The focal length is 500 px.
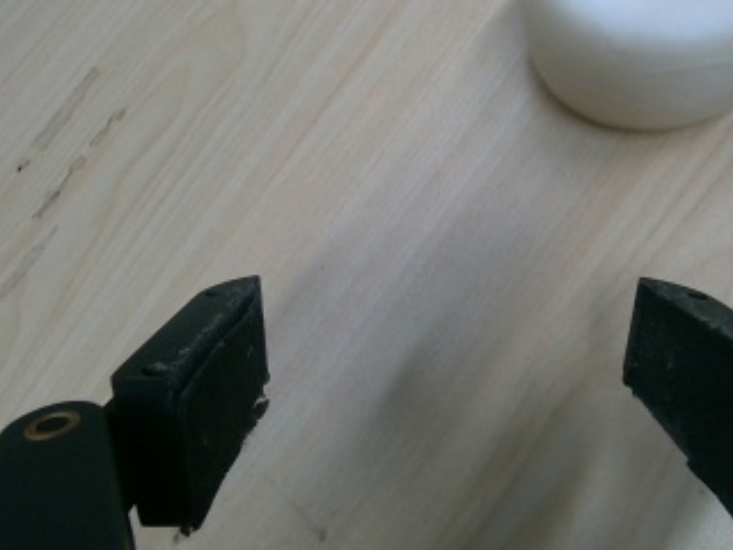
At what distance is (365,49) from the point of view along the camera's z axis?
16.6 cm

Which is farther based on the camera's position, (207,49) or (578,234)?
(207,49)

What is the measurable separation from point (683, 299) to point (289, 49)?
151mm

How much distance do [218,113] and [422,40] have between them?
7.5 cm

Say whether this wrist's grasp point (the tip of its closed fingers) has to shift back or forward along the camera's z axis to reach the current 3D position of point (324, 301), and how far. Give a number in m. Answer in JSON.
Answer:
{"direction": "forward", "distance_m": 0.036}

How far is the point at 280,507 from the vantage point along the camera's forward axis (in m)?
0.138

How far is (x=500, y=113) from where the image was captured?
0.145 m

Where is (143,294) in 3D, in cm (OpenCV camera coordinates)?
(-7.4, 0.6, 17.1)

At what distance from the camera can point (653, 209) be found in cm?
12.4

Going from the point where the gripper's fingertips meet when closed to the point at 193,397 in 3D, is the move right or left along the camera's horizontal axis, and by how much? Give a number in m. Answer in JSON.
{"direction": "left", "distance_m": 0.042}

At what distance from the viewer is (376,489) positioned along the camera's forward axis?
0.429 feet

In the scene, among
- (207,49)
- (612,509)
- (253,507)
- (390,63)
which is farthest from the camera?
(207,49)

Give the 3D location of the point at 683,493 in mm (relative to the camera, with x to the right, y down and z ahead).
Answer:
(72, 50, 108)

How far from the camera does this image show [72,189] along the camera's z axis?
193 millimetres

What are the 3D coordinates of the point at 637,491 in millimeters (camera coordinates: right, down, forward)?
(63, 51, 111)

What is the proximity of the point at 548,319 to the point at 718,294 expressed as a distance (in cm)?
4.1

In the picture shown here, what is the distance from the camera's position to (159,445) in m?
0.068

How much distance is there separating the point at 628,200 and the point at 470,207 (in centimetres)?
4.2

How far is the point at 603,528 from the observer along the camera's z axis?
111mm

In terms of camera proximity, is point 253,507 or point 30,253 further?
point 30,253

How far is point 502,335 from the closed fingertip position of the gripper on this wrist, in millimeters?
26

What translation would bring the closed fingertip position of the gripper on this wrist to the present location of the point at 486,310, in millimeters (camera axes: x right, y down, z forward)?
(14, 2, 19)

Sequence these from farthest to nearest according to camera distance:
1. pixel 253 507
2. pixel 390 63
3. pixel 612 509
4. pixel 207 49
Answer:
1. pixel 207 49
2. pixel 390 63
3. pixel 253 507
4. pixel 612 509

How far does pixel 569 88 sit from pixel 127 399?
11.8 centimetres

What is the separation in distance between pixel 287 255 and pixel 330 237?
0.015 m

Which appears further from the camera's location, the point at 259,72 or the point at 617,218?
the point at 259,72

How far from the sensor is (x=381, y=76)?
161 mm
